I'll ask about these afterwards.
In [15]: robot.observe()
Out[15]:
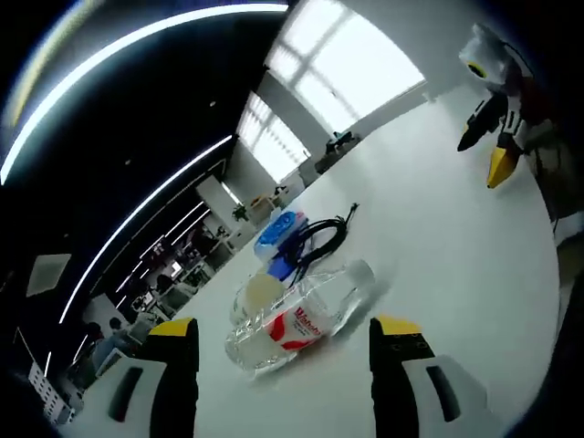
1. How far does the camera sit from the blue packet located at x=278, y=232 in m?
0.463 m.
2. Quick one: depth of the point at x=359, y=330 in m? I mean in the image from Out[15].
0.156 m.
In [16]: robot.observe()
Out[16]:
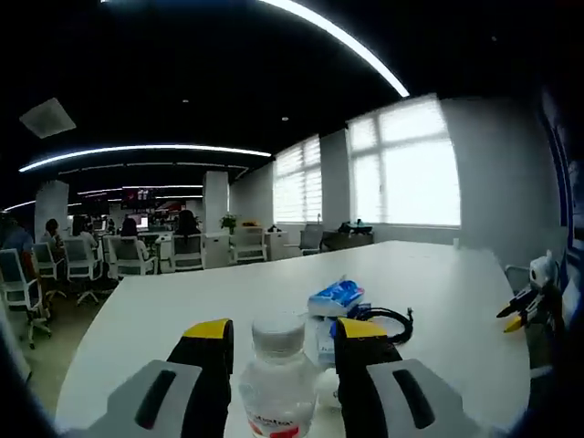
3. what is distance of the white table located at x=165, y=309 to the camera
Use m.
0.432 m.
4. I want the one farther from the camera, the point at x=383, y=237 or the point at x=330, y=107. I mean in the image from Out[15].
The point at x=330, y=107.
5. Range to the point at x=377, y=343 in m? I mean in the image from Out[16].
0.071 m.
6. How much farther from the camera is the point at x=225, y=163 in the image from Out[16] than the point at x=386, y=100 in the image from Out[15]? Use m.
3.702 m.
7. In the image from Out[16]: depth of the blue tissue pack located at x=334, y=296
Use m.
0.424 m.
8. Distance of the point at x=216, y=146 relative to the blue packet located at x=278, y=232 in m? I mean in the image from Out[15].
5.011 m.
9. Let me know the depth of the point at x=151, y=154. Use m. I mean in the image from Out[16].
3.778 m.
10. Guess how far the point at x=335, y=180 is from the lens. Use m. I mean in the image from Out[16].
3.465 m.
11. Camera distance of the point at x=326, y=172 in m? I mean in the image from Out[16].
3.685 m.
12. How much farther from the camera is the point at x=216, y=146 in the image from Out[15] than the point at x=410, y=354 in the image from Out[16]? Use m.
4.262 m.
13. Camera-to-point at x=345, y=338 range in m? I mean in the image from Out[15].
0.161 m.
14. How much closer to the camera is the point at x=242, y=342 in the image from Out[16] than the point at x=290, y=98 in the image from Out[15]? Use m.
2.443 m.
